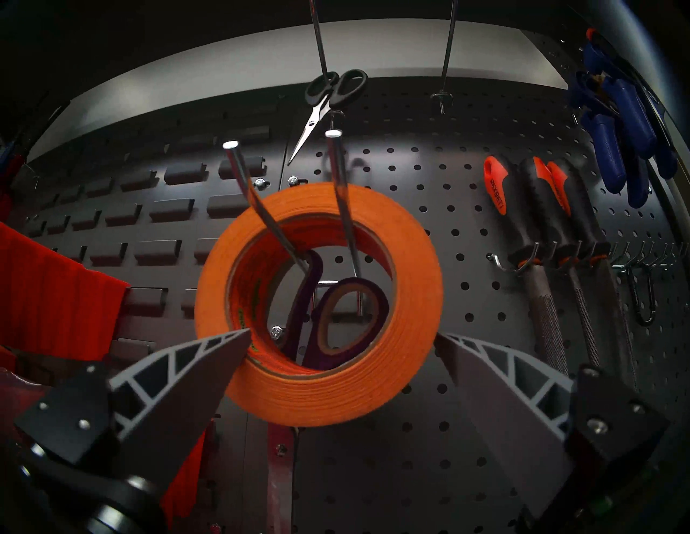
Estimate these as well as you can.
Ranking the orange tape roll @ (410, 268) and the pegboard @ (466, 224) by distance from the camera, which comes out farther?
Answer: For the orange tape roll @ (410, 268) versus the pegboard @ (466, 224), the deeper object is the pegboard.
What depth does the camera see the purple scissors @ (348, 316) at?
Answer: The camera is separated from the purple scissors @ (348, 316) by 20.4 cm.
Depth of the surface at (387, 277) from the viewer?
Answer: The picture puts the surface at (387, 277) at a depth of 21.4 cm.
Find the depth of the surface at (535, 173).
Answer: Relative to the camera, the surface at (535, 173) sits at a depth of 20.8 cm.
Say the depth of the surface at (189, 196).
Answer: From the viewpoint of this photo, the surface at (189, 196) is 27.4 cm away.
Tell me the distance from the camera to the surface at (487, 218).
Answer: The distance from the camera to the surface at (487, 218) comes out to 22.5 cm.
